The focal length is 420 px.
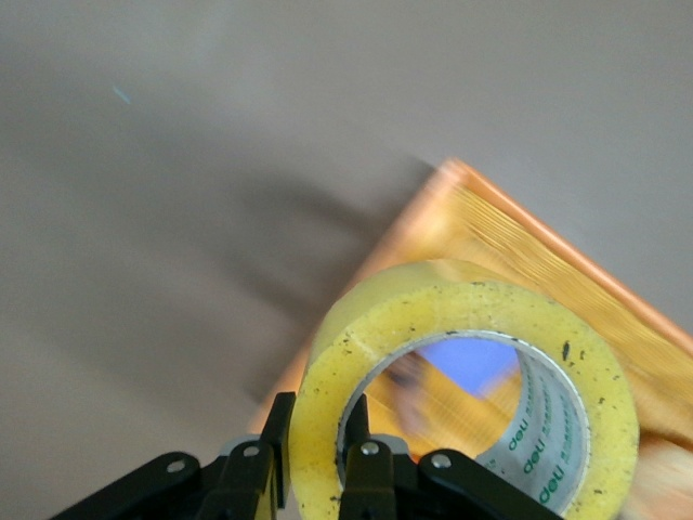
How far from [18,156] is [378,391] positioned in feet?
1.386

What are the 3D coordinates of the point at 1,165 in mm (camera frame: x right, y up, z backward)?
(-348, 97, -416)

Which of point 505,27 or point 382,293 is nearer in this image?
point 382,293

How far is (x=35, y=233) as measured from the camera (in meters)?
0.421

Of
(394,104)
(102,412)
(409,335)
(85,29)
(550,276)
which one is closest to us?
(409,335)

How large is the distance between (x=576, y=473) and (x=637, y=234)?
30.1cm

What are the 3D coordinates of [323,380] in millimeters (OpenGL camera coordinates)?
(-8, -36, -128)

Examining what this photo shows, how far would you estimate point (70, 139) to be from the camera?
1.333 ft

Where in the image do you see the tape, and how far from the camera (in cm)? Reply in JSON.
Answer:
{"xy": [455, 301], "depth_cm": 12.2}

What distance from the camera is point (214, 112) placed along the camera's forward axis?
389 millimetres

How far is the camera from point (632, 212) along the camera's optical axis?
357 mm

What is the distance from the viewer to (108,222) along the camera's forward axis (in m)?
0.412

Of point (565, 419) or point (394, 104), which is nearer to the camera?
point (565, 419)

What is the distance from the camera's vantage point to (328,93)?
375mm

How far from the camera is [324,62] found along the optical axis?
37.2 cm

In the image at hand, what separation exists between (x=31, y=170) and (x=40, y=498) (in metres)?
0.354

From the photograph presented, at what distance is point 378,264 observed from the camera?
31.6 cm

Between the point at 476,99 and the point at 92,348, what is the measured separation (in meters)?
0.445
